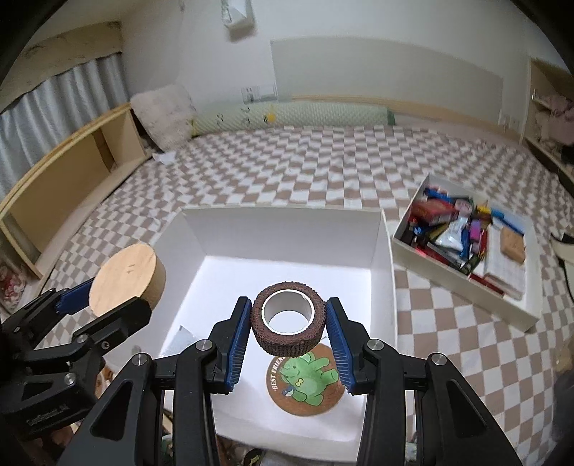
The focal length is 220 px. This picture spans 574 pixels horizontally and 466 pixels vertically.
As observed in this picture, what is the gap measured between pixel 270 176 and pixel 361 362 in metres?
0.547

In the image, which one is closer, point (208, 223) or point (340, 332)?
point (340, 332)

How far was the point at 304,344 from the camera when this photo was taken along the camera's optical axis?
4.12 inches

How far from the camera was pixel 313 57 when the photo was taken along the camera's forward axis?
68.5 cm

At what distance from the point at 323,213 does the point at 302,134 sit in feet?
1.952

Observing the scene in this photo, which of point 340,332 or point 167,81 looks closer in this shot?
point 340,332

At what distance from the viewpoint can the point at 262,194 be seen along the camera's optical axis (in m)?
0.505

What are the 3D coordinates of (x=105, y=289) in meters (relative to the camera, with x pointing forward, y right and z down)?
(0.113, -0.127, 0.029)

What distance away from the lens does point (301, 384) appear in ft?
0.738

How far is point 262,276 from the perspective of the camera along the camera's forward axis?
0.352 metres

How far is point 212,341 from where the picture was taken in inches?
3.07

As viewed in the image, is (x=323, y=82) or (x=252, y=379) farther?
(x=323, y=82)

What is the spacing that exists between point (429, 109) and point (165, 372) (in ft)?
3.908

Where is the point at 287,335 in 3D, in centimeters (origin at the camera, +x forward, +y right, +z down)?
(10.5, -0.1, 4.4)

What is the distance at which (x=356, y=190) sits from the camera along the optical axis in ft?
1.545

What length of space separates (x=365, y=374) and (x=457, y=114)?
4.016 feet

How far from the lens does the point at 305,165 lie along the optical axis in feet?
1.896

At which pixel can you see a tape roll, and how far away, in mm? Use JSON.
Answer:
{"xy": [289, 323], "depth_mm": 289}
